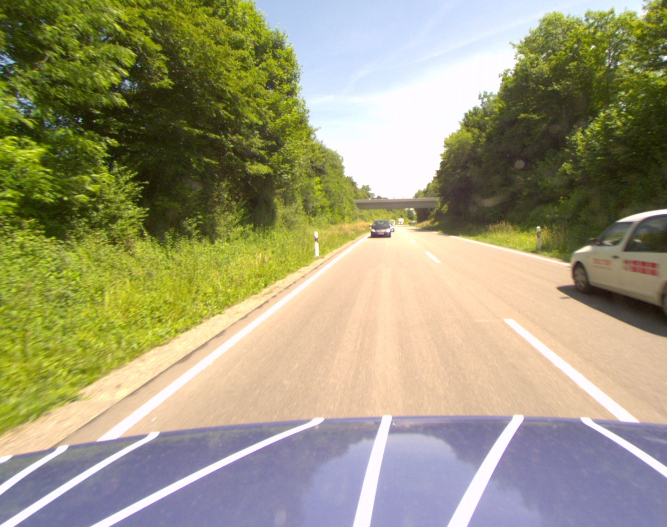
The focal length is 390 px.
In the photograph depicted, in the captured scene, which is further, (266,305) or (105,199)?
(105,199)

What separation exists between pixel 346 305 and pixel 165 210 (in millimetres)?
7698

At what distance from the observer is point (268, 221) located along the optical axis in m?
22.5

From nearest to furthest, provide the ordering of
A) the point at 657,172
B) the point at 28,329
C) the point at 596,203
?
1. the point at 28,329
2. the point at 657,172
3. the point at 596,203

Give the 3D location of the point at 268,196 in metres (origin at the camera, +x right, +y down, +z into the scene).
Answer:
(-3.82, -4.20, 24.45)

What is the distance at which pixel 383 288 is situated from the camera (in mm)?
9331

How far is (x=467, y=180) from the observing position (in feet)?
156

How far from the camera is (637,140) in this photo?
14.9 metres

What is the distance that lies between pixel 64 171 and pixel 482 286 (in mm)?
10672

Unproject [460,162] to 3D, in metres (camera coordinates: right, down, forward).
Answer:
(16.50, -12.90, 47.18)

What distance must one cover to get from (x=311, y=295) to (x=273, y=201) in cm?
1711

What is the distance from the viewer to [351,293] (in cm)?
895

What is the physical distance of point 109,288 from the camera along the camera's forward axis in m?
7.83

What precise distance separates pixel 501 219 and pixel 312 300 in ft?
103

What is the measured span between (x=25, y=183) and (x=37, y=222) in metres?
0.97

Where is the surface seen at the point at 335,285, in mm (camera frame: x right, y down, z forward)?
(131, 535, 10177)

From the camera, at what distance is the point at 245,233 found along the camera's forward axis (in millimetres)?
19826

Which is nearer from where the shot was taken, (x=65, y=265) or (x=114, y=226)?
(x=65, y=265)

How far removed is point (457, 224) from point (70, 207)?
166 ft

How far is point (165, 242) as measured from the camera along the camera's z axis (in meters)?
13.9

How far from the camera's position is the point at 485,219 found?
40349 mm

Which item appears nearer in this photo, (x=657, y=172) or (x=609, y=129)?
(x=657, y=172)

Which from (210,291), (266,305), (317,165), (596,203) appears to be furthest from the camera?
(317,165)
